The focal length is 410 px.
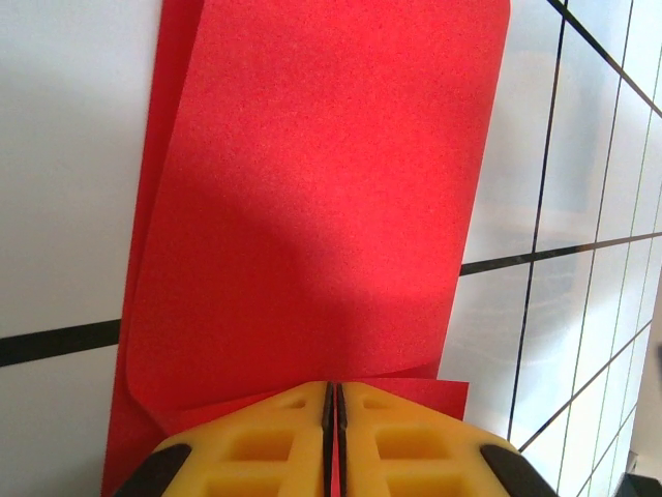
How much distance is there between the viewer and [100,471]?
64mm

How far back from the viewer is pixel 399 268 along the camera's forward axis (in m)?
0.106

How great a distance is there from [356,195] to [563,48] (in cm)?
13.8

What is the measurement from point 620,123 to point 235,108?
26.7cm

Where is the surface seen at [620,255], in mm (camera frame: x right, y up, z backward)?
(213, -3, -297)

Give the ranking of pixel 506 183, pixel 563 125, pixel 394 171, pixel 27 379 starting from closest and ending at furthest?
pixel 27 379 < pixel 394 171 < pixel 506 183 < pixel 563 125

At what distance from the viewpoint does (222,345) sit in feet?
0.245

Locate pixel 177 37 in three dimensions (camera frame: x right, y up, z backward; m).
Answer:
(-0.023, 0.033, -0.062)

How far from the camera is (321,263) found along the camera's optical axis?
0.088m

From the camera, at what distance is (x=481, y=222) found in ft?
0.459

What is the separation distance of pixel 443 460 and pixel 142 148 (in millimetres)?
65

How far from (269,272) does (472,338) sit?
0.320 ft

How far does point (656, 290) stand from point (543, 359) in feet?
1.141

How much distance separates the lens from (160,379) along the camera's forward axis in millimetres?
68

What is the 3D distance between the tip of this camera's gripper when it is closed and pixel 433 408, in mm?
41

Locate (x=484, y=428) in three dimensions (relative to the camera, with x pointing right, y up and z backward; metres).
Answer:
(0.065, -0.073, -0.169)

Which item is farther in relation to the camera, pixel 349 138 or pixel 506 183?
pixel 506 183

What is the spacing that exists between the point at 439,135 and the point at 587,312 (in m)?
0.209

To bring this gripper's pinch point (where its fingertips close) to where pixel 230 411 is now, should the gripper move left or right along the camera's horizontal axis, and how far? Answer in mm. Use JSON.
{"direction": "left", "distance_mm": 20}

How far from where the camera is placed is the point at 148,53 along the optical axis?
0.060m

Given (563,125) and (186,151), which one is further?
(563,125)

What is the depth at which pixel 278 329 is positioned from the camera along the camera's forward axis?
3.25 inches

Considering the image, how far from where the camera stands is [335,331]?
0.094 metres

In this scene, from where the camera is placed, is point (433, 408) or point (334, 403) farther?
point (433, 408)

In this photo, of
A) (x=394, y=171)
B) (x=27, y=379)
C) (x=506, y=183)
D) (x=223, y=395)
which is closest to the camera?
(x=27, y=379)

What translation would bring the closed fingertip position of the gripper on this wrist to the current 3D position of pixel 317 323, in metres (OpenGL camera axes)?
(-0.004, 0.018, 0.004)

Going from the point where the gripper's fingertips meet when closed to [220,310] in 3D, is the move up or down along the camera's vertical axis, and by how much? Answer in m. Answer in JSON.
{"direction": "up", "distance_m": 0.024}
